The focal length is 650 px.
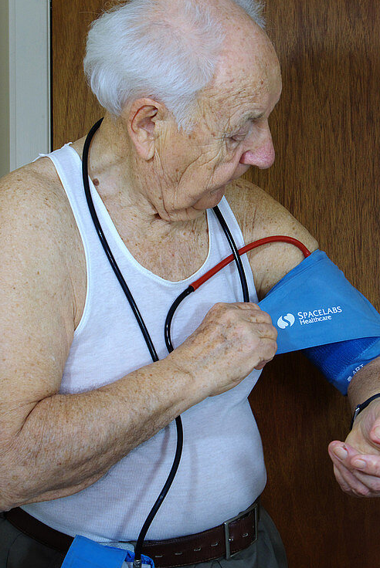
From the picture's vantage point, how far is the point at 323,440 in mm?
1418

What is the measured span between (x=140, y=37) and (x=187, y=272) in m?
0.35

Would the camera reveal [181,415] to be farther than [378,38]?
No

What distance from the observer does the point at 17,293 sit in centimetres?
82

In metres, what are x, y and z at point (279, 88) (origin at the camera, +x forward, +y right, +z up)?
(0.99, 0.13, 0.29)

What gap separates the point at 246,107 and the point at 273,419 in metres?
0.76

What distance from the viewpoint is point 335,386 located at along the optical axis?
3.81ft

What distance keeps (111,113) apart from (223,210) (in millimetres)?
254

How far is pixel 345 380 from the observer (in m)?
1.13

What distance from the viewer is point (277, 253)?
1.15m

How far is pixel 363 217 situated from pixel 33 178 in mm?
736

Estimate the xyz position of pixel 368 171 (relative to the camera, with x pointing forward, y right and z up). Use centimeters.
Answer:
(137, 37, 23)

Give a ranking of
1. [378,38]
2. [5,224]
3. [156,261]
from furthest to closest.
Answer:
1. [378,38]
2. [156,261]
3. [5,224]

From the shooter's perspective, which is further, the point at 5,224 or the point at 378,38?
the point at 378,38

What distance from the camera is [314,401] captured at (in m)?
1.42

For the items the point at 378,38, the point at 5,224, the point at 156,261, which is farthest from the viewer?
the point at 378,38

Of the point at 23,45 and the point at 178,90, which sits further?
the point at 23,45

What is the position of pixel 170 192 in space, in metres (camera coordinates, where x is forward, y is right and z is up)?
(0.97, -0.03, 0.13)

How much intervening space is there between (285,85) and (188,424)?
789 mm

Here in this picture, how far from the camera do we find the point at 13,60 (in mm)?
1528

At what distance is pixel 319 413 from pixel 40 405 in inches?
30.7

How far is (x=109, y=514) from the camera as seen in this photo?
941 millimetres

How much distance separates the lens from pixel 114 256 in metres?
0.96
